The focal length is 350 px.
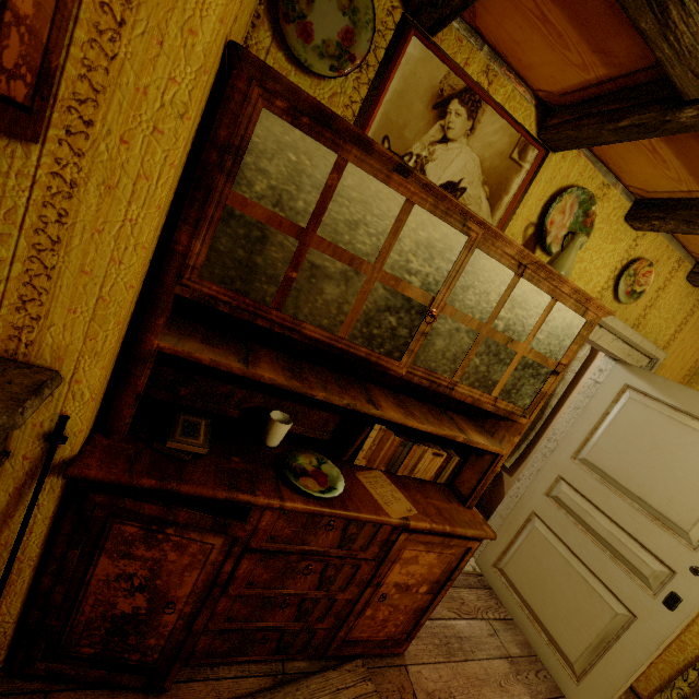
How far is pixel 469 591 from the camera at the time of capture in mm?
2779

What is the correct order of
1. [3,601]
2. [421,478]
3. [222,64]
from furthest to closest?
1. [421,478]
2. [3,601]
3. [222,64]

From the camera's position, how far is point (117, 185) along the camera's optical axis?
85 centimetres

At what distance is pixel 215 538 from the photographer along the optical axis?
1219 mm

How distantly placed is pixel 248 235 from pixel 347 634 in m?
1.98

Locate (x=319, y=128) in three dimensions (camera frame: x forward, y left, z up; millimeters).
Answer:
(1013, 87, 641)

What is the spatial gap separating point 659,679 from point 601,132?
366 centimetres

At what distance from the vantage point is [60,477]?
3.53ft

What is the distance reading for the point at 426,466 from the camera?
1.97 m

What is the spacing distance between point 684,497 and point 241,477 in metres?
2.57

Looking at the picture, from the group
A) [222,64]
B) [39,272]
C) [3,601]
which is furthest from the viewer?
[3,601]

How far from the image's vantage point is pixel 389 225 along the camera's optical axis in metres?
1.16

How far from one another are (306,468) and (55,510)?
87 cm

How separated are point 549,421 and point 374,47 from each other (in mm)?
3784

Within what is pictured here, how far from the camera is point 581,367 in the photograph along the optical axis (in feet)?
12.2

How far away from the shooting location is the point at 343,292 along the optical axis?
3.96 ft

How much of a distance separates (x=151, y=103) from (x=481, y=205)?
1.48m

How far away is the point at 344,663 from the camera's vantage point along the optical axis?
184 cm

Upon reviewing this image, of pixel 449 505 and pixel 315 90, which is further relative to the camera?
pixel 449 505

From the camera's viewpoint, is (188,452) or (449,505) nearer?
(188,452)

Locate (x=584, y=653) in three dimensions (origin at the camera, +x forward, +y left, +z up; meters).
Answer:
(2.25, -1.52, -1.96)

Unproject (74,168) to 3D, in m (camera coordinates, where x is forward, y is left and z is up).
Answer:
(0.82, 0.64, 0.42)

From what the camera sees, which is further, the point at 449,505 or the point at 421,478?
the point at 421,478
